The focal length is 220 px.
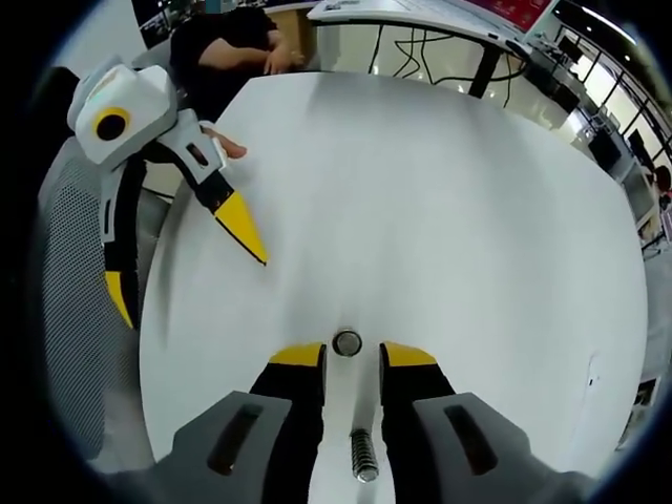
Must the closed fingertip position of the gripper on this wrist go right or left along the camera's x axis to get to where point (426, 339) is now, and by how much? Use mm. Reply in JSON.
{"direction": "right", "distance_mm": 60}

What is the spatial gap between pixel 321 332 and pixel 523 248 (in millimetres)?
222

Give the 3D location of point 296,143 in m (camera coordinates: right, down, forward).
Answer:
(-0.054, -0.118, 0.226)

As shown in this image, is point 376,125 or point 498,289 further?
point 376,125

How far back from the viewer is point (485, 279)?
173 millimetres

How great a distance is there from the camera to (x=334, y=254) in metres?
0.180

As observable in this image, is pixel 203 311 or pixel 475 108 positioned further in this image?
pixel 475 108

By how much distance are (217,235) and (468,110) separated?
1.283 ft

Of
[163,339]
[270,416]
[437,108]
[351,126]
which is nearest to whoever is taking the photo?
[270,416]

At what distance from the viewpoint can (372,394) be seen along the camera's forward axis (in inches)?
5.53

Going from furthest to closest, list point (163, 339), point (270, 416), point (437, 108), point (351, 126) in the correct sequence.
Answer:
1. point (437, 108)
2. point (351, 126)
3. point (163, 339)
4. point (270, 416)

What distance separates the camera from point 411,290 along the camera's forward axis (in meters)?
0.170

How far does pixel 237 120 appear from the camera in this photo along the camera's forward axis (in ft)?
0.812

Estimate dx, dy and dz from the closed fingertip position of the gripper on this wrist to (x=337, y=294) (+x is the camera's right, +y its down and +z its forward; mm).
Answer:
(-10, -26, 43)

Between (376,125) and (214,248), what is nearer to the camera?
(214,248)

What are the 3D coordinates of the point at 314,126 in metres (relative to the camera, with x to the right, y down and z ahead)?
(-0.036, -0.146, 0.237)

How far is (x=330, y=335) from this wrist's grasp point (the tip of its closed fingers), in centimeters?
3.5

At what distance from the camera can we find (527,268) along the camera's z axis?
6.97 inches

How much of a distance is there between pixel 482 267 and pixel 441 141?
160 mm

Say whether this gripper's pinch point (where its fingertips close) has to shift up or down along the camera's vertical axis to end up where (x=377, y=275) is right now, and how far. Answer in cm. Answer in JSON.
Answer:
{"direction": "up", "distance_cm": 4.0}

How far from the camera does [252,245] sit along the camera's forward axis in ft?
0.430

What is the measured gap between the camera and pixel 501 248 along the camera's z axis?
18.5cm

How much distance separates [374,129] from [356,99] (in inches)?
2.93

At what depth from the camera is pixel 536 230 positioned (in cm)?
19.4

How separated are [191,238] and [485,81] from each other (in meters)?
0.607

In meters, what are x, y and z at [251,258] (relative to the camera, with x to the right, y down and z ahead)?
(-0.079, 0.009, 0.178)

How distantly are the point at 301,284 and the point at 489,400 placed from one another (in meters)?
0.200
